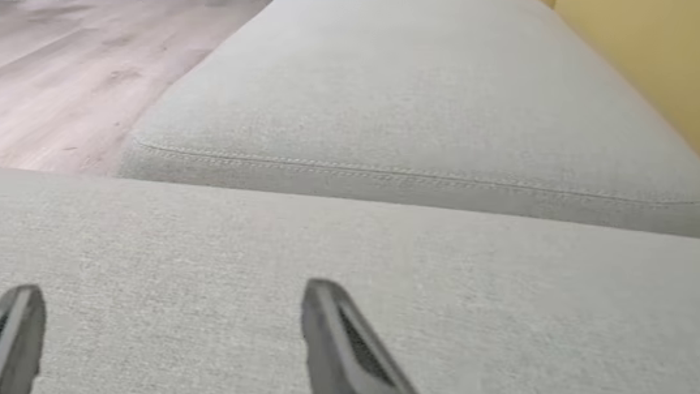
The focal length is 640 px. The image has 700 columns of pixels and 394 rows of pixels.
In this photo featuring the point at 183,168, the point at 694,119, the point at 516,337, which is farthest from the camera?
the point at 694,119

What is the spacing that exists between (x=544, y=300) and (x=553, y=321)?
0.019 meters

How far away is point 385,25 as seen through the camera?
987 millimetres

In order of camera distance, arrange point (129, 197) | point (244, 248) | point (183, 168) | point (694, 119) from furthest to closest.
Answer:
point (694, 119) > point (183, 168) > point (129, 197) > point (244, 248)

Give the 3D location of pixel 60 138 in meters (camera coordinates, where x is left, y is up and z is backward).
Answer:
(0.711, 0.154, -1.510)

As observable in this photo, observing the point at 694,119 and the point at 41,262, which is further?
the point at 694,119

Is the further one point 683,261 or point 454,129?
point 454,129

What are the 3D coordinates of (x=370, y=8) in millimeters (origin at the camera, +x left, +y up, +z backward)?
(-27, 302, -1113)

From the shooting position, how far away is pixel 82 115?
1.675 metres

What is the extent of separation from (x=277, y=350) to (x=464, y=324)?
0.086 metres

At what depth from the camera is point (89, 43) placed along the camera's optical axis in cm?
241.3

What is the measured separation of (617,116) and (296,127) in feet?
1.030

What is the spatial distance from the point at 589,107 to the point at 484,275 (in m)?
0.429

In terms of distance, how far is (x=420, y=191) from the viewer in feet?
1.942

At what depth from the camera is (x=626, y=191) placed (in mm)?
598

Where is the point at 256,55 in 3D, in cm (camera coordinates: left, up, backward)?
(11.8, 17.9, -82.7)

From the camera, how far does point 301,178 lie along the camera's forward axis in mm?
592

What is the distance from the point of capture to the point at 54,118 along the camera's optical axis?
1643 millimetres

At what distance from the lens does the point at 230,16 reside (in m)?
3.015

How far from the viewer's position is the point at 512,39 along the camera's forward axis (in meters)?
0.963

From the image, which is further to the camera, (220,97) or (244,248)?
(220,97)

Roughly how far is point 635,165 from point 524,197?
0.336 ft

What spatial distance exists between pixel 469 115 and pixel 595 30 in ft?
2.168
